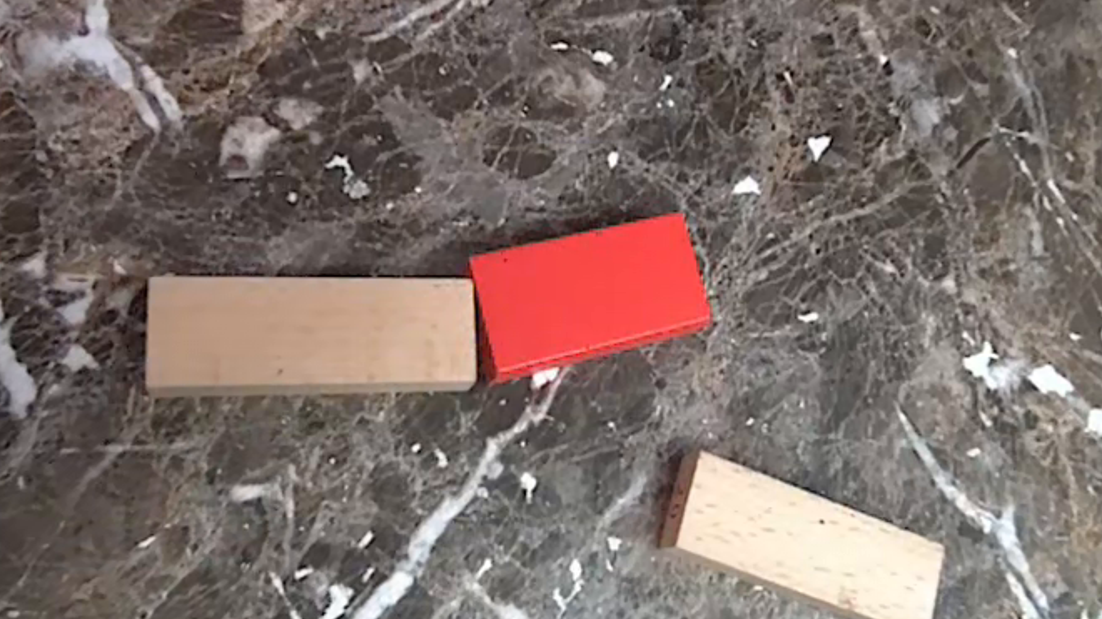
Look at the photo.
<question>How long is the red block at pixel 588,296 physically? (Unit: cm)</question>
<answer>6.0 centimetres</answer>
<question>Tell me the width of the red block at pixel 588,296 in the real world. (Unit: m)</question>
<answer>0.031 metres</answer>
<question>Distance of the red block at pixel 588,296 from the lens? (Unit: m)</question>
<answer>0.292 metres</answer>
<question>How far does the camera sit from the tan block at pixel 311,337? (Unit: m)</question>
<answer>0.267 metres</answer>
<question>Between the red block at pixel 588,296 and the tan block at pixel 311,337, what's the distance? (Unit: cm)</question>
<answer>6.9 centimetres</answer>
